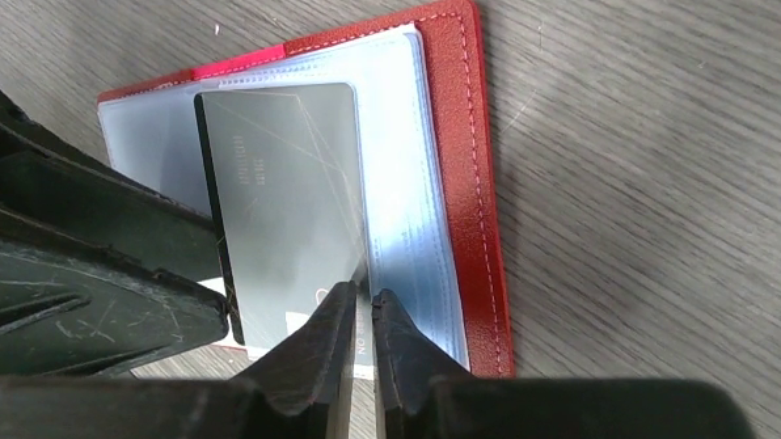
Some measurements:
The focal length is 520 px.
Input: In gripper-forward terms, how far away is the red cover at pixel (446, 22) from the tips?
[a] 0.034 m [b] 0.011 m [c] 0.019 m
Output: [a] 0.034 m
Input: In the approach direction, what's the distance between the fingertips and the greyish credit card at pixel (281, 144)?
[a] 0.154 m [b] 0.032 m [c] 0.071 m [d] 0.015 m
Output: [b] 0.032 m
Input: How far sideways must you move the gripper to be aligned with the red cover?
[a] left: 0.020 m [b] right: 0.020 m
Output: [b] right: 0.020 m
Input: How far across, left or right, is the greyish credit card from the jaws?
[a] left: 0.023 m [b] right: 0.023 m
Output: [a] left: 0.023 m
